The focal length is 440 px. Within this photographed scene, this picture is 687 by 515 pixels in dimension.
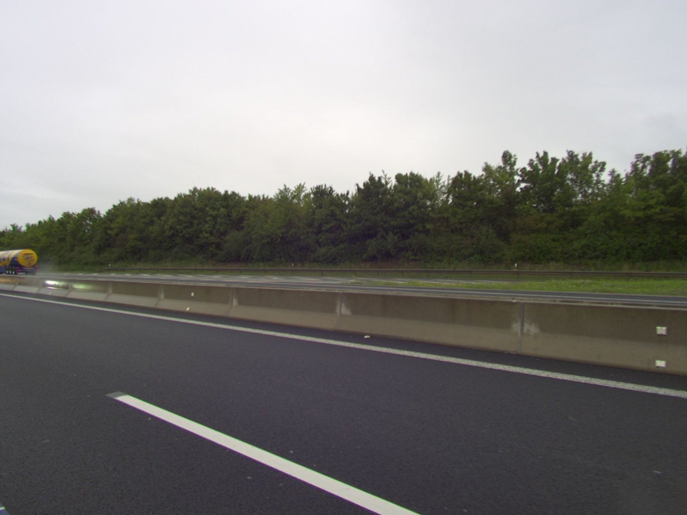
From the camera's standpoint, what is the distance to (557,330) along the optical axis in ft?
21.9

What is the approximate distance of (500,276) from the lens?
42.9m

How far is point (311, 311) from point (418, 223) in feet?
135

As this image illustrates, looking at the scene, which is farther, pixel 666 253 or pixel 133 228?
pixel 133 228

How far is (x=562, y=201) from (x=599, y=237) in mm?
4513

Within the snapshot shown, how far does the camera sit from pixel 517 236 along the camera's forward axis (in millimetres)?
45085

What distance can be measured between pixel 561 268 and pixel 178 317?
3910 centimetres

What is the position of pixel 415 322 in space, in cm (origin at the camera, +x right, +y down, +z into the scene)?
(128, 113, 800)

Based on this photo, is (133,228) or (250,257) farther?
(133,228)

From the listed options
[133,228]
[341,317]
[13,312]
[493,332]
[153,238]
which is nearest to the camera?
[493,332]

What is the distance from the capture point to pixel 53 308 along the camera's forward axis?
558 inches

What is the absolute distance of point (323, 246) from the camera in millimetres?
54935

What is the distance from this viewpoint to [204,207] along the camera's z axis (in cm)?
6547

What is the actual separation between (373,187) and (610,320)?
152 feet

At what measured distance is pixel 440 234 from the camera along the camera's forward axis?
48258mm

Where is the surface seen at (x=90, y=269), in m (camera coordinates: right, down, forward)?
(-46.04, 2.07, 76.28)

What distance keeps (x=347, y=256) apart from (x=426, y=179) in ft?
41.1

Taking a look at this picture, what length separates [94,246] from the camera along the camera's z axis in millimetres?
75559

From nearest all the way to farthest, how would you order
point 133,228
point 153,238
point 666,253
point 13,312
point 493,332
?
point 493,332
point 13,312
point 666,253
point 153,238
point 133,228

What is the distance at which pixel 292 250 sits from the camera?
56.4m

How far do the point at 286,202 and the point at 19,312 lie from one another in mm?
47172

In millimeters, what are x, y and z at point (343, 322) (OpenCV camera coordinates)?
(-22, 1284, 8911)

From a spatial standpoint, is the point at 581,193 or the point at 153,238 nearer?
the point at 581,193
